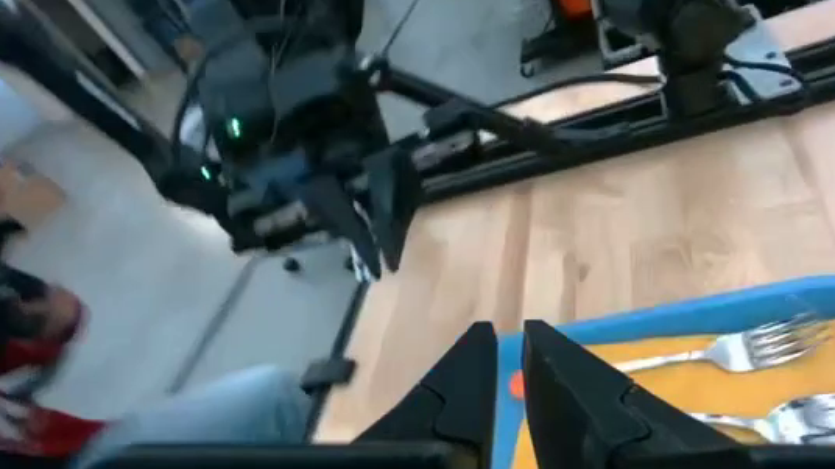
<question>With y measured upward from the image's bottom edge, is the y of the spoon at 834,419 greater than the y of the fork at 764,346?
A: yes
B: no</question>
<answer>B</answer>
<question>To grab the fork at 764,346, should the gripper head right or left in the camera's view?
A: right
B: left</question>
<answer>A</answer>
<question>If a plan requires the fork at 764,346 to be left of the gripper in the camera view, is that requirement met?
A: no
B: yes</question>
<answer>A</answer>
